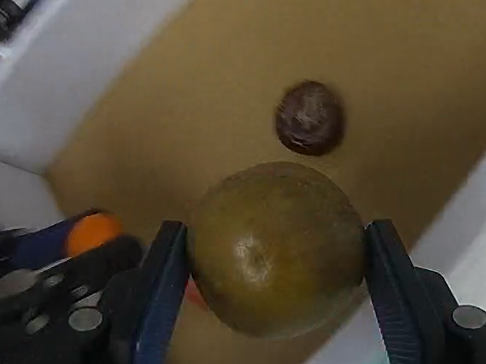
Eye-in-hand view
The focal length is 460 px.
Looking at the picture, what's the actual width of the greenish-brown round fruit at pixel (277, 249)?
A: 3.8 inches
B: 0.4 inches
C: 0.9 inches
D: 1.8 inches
D
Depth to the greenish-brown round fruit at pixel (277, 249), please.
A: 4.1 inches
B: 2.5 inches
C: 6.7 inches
A
